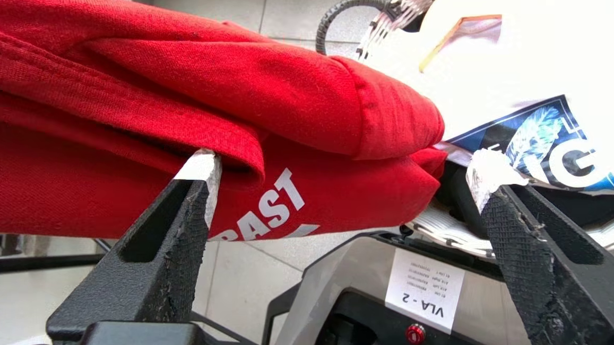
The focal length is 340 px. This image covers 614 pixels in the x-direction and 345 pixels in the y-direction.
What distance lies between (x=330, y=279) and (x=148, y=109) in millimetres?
515

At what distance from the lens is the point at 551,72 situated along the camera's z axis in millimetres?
323

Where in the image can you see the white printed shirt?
(535,85)

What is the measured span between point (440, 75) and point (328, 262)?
353 mm

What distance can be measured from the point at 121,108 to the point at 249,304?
1015mm

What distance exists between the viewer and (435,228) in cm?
41.9

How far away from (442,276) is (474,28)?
0.325 metres

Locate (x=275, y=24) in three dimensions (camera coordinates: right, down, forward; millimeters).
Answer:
(-90, -428, 988)

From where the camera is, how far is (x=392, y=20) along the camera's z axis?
444 millimetres

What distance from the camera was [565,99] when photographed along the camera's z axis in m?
0.320

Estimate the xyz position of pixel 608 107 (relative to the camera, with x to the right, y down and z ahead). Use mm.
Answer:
(277, -60, 302)

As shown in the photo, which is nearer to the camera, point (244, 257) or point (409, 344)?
point (409, 344)

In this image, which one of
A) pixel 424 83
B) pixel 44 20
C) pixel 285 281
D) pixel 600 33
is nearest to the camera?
pixel 44 20

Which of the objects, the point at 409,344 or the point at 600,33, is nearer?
the point at 600,33

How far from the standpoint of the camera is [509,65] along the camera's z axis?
1.141 feet

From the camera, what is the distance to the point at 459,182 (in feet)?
1.331

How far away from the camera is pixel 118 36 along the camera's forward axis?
117 mm

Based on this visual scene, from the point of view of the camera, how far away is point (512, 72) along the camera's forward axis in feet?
1.132
